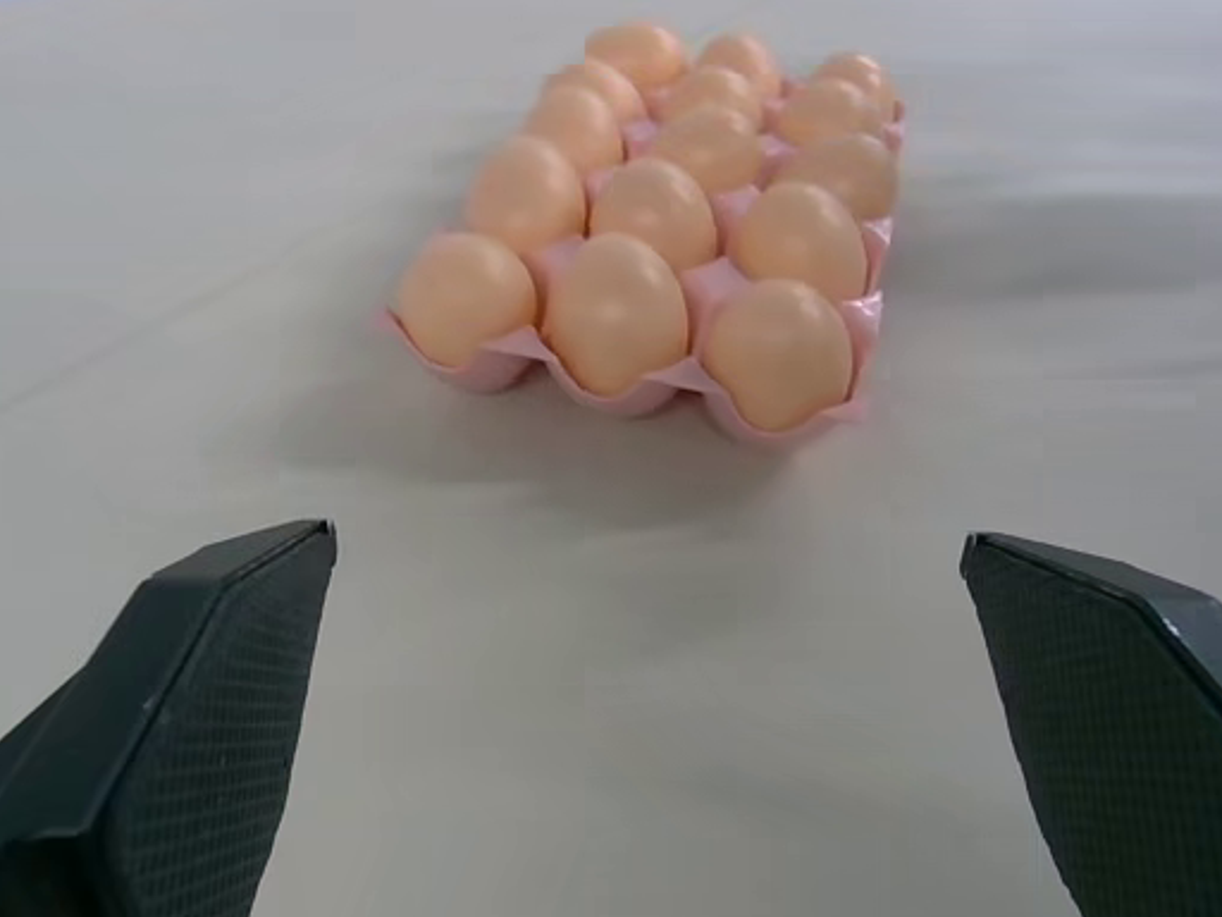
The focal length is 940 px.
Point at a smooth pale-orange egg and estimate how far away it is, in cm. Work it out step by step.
Pixel: (614, 321)
Endpoints: (556, 355), (672, 272)
Size in the image = sqrt((672 - 556)**2 + (355 - 272)**2) = 143 px
Actual size ~ 3.7 cm
Distance from the camera = focal length * actual size / size in the image = 940 * 3.7 / 143 = 24.3 cm
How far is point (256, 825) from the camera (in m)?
0.08
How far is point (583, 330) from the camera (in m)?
0.24
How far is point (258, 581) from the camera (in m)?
0.08
